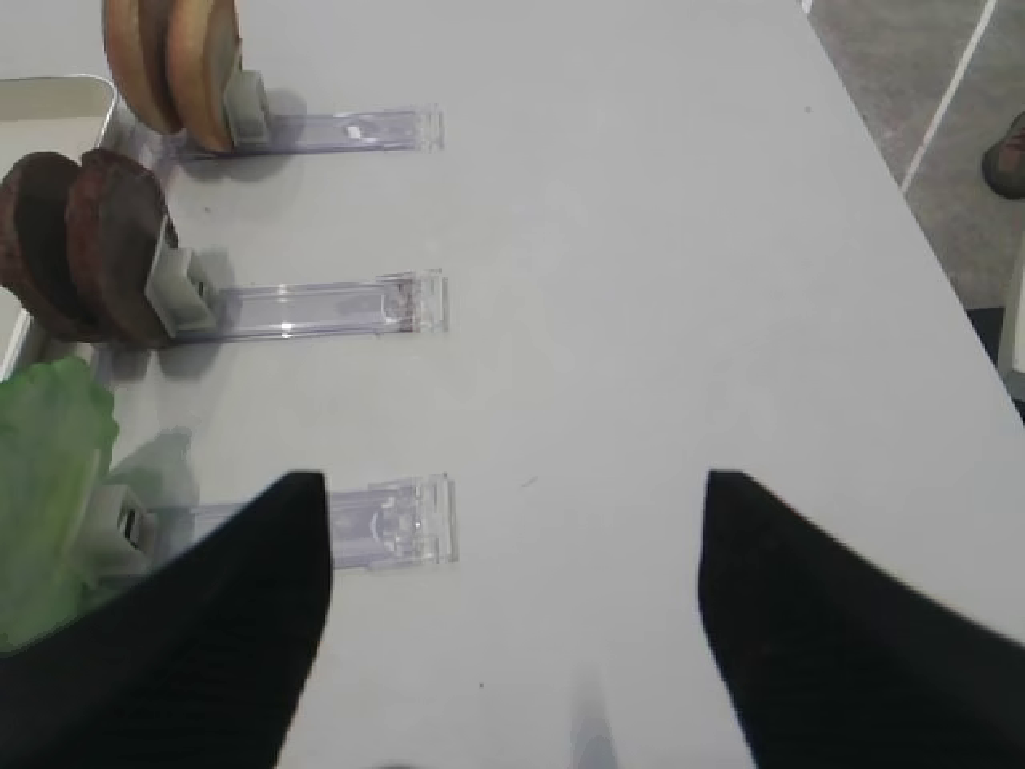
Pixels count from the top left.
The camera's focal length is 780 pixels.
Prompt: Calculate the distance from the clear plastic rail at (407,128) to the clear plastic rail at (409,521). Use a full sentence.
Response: The segment joining the clear plastic rail at (407,128) and the clear plastic rail at (409,521) has a length of 276 millimeters.

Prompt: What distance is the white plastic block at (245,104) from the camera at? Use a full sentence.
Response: The range from the camera to the white plastic block at (245,104) is 471 millimeters.

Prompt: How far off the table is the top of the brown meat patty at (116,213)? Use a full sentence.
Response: The top of the brown meat patty at (116,213) is 95 millimeters above the table.

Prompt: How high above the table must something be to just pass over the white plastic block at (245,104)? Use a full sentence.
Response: The top of the white plastic block at (245,104) is 43 millimeters above the table.

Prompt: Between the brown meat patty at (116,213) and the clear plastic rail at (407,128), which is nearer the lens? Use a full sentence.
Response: Comparing how far the clear plastic rail at (407,128) and the brown meat patty at (116,213) are from the camera, the nearer is the brown meat patty.

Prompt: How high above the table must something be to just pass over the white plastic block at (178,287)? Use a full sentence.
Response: Measured up from the table, the highest point of the white plastic block at (178,287) is at 43 millimeters.

